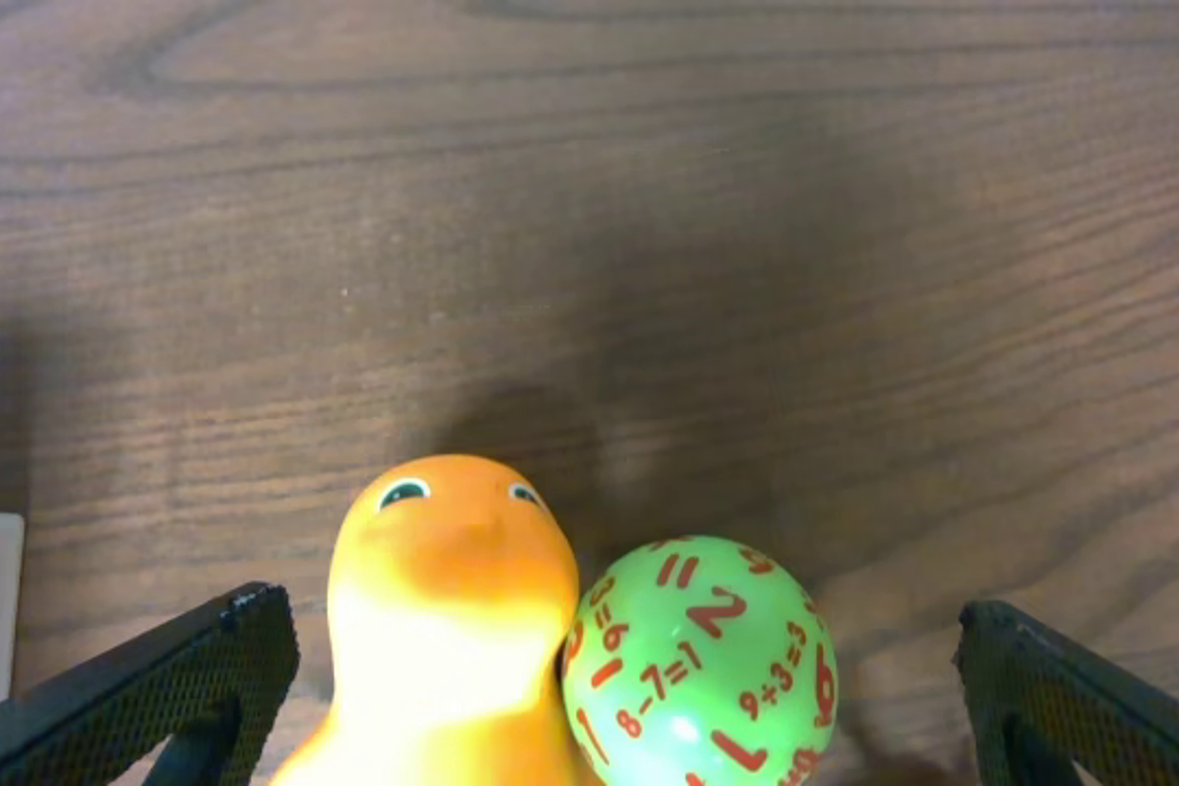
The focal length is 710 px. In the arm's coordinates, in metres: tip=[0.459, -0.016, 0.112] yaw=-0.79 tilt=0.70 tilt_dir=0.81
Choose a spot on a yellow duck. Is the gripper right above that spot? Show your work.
Yellow duck: pixel (455, 568)
Going straight down, the gripper lands at: (629, 625)
Offset right in the picture ≈ -0.038 m
Offset up in the picture ≈ 0.012 m
Picture right, in the arm's axes = (cos(yaw), sin(yaw)) = (cos(-0.79), sin(-0.79)) = (0.704, -0.710)
Picture up, in the arm's axes = (-sin(yaw), cos(yaw)) = (0.710, 0.704)
Move = offset right × picture right + offset up × picture up = -0.038 × (0.704, -0.710) + 0.012 × (0.710, 0.704) = (-0.018, 0.035) m
New position = tip + move = (0.459, -0.016) + (-0.018, 0.035) = (0.441, 0.019) m
Distance to move = √((-0.018)² + 0.035²) = 0.039 m
Lined up (within 0.02 m)? 0.039 ≥ 0.02, so no
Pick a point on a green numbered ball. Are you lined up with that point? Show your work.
Green numbered ball: pixel (701, 686)
Going straight down, the gripper lands at: (629, 625)
Offset right in the picture ≈ 0.016 m
Offset up in the picture ≈ -0.011 m
Picture right, in the arm's axes = (cos(yaw), sin(yaw)) = (cos(-0.79), sin(-0.79)) = (0.704, -0.710)
Picture up, in the arm's axes = (-sin(yaw), cos(yaw)) = (0.710, 0.704)
Move = offset right × picture right + offset up × picture up = 0.016 × (0.704, -0.710) + (-0.011) × (0.710, 0.704) = (0.003, -0.019) m
New position = tip + move = (0.459, -0.016) + (0.003, -0.019) = (0.462, -0.035) m
Distance to move = √(0.003² + (-0.019)²) = 0.019 m
Lined up (within 0.02 m)? 0.019 < 0.02, so yes
